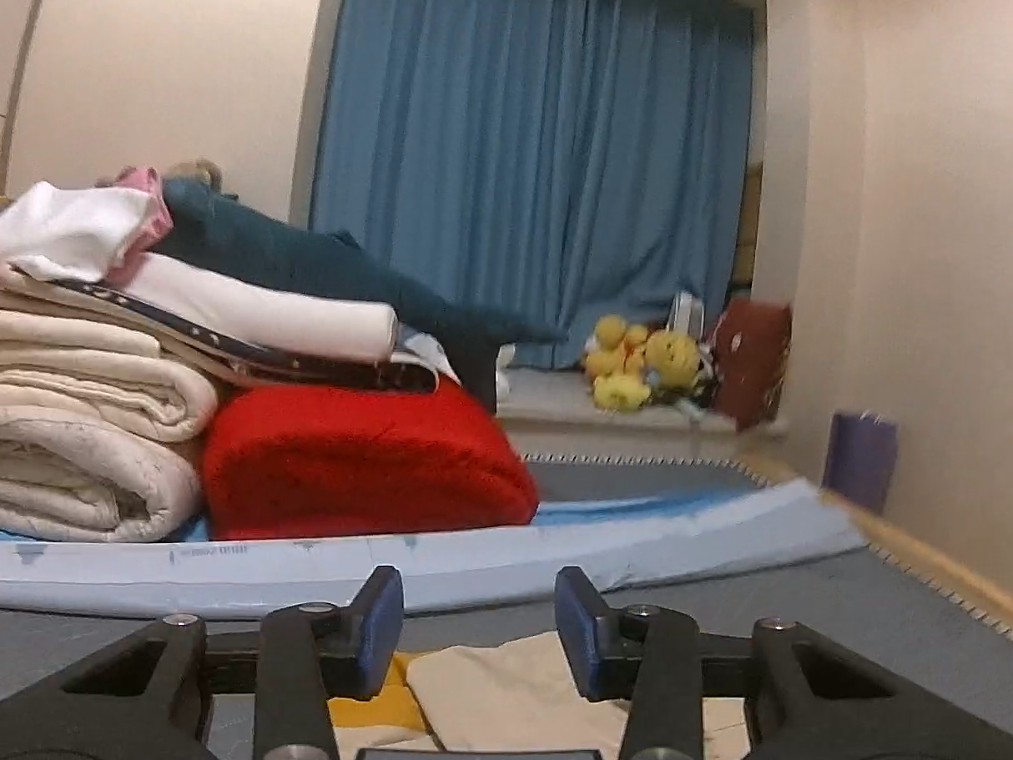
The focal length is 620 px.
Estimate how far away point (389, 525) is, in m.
1.05
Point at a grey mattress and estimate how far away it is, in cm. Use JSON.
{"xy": [10, 651], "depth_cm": 58.6}
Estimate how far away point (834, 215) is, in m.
1.71
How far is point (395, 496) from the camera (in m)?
1.04
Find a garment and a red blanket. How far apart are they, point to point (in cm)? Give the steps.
Garment: at (219, 234), depth ≈ 108.4 cm
Red blanket: at (293, 459), depth ≈ 96.6 cm
Offset in the image plane ≈ 47.6 cm
Depth offset = 108.4 - 96.6 = 11.8 cm
Distance = sqrt(offset in the image plane^2 + depth offset^2) = sqrt(47.6^2 + 11.8^2) = 49.0 cm
